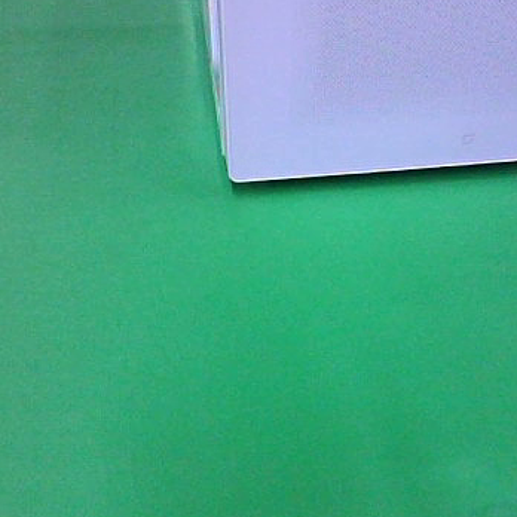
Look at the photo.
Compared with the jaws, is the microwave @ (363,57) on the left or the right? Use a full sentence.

Aligning the TCP with the microwave @ (363,57) requires a shift to the right.

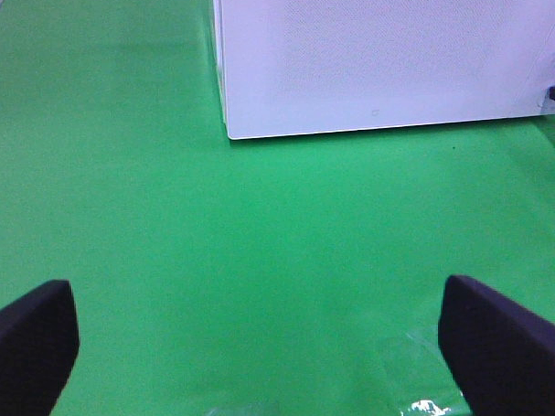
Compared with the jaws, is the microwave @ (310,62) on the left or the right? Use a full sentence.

Aligning the TCP with the microwave @ (310,62) requires a shift to the right.

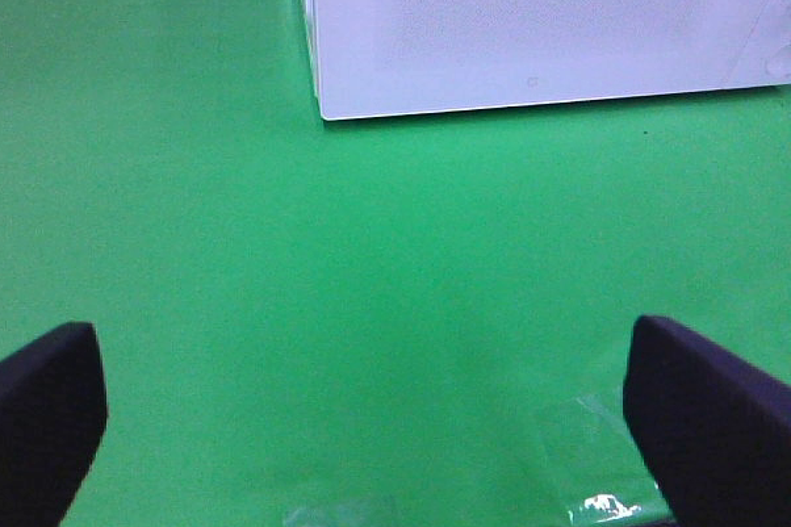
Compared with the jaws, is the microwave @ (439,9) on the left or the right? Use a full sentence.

Aligning the TCP with the microwave @ (439,9) requires a shift to the right.

